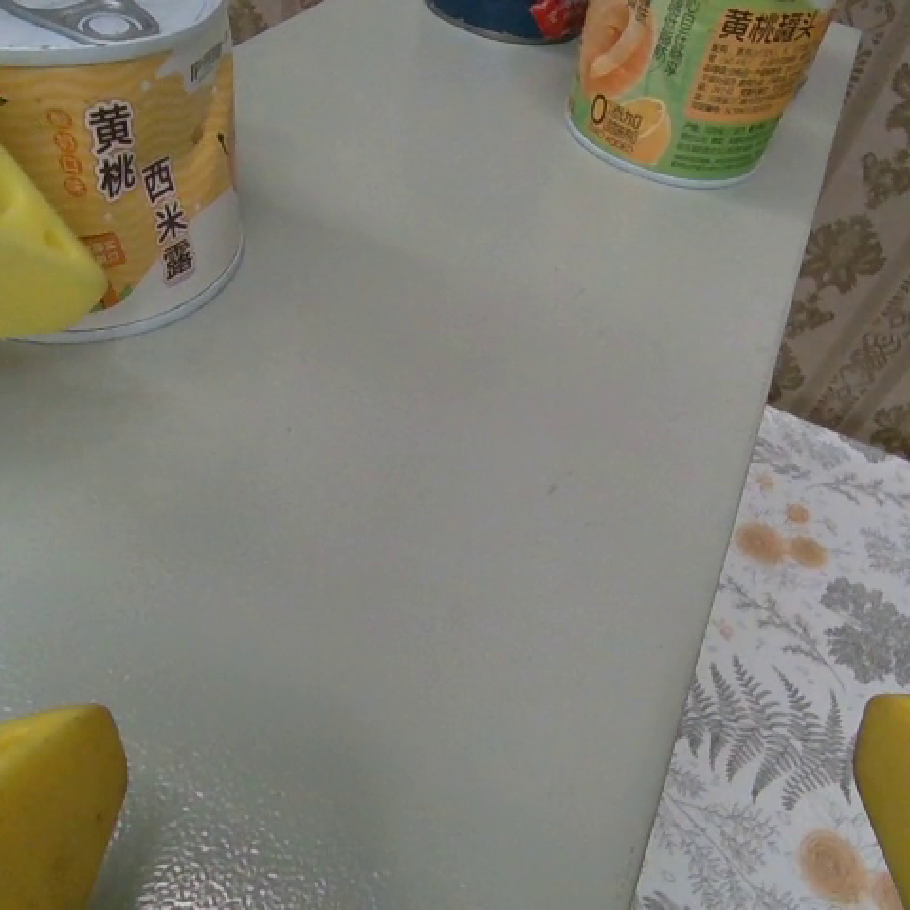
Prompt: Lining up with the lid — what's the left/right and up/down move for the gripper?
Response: left by 0.078 meters and up by 0.084 meters

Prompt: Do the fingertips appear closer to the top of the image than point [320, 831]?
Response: yes

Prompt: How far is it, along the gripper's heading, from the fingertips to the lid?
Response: approx. 0.069 meters

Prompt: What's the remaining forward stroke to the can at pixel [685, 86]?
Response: approx. 0.181 meters

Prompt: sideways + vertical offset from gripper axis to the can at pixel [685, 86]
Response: right by 0.063 meters and up by 0.079 meters

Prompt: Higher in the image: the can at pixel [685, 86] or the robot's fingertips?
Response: the can at pixel [685, 86]

